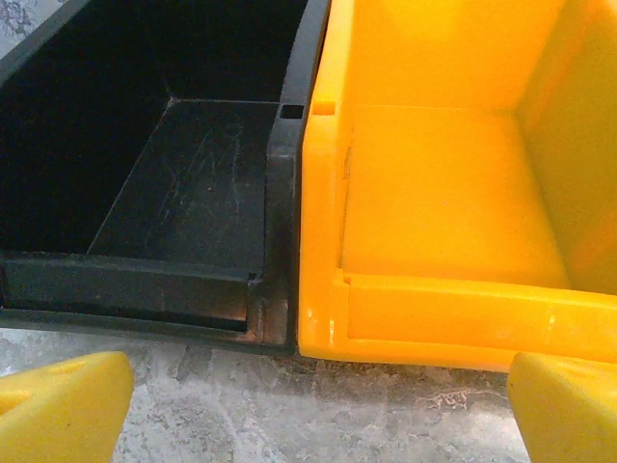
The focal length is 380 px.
Question: Which one is closer to the fingertips here, the black bin at (152,115) or the yellow-orange bin at (459,222)?
Answer: the yellow-orange bin

